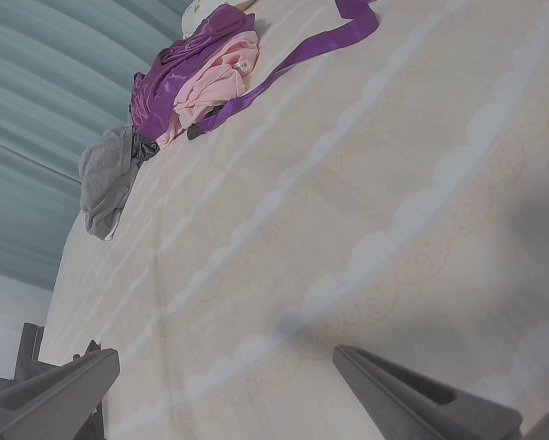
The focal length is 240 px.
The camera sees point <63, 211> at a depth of 1421 mm.
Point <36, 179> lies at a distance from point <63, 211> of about 355 mm.
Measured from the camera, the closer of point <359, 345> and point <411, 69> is point <359, 345>.
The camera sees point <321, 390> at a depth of 95 mm.
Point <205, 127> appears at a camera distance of 279 mm.
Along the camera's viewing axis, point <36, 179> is 1164 mm out.
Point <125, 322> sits 233 mm from the camera.
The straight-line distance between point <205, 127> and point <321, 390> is 289 mm.
